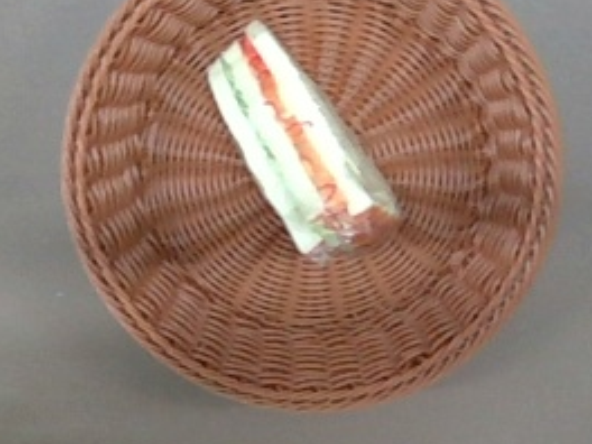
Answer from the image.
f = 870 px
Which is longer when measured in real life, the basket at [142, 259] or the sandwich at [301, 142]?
basket
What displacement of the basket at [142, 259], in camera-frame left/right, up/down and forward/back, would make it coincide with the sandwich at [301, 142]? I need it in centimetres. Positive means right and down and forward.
+10.3, -6.4, -8.9
